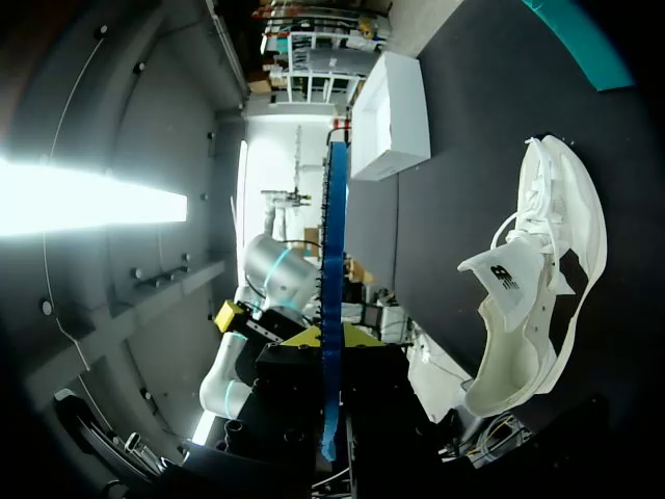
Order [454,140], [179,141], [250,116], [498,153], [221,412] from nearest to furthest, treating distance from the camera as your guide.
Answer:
[498,153] < [454,140] < [221,412] < [179,141] < [250,116]

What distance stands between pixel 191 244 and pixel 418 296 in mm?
4317

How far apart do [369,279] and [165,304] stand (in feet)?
8.990

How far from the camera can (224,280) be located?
181.16 inches

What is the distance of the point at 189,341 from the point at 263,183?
3.676 metres

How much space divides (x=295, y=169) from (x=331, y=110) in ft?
6.626

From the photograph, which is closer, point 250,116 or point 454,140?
point 454,140

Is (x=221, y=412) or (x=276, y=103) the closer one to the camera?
(x=221, y=412)

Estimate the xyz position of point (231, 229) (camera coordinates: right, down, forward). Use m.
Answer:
(-2.288, -0.356, 4.515)

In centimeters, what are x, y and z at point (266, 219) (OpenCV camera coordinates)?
(-52.8, -19.8, 165.7)

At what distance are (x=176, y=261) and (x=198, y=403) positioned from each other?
2.900 m

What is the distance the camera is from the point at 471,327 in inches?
11.79

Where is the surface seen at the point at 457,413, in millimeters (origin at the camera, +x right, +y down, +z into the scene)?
(605, 823, 711)

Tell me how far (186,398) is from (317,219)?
4560 mm

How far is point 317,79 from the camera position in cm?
374.7

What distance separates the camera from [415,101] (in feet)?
1.324

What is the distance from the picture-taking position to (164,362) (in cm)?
226.7

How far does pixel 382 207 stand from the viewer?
0.745 metres

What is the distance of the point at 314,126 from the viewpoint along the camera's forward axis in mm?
4703

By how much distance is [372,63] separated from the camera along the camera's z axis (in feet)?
8.020

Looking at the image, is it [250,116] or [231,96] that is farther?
[250,116]

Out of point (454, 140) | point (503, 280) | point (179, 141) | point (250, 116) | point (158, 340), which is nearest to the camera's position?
point (503, 280)

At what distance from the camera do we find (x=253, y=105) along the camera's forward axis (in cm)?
421.6
